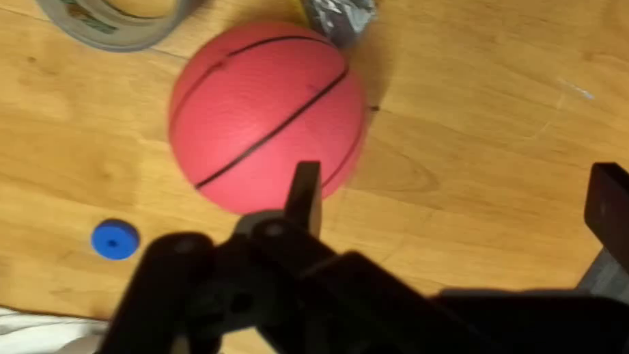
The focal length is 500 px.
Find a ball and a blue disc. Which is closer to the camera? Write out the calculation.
Ball: at (267, 109), depth ≈ 25.9 cm
Blue disc: at (115, 235), depth ≈ 41.9 cm
Compare the depths: 25.9 < 41.9
Closer to the camera: ball
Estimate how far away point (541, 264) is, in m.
0.44
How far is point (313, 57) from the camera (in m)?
0.28
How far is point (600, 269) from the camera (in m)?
1.56
